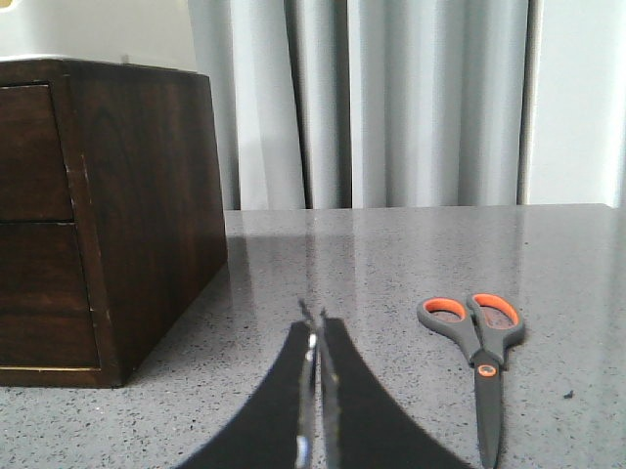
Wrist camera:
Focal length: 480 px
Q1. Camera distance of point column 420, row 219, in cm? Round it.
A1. 69 centimeters

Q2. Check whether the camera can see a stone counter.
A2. yep

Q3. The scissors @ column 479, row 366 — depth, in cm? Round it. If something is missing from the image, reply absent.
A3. 31 centimeters

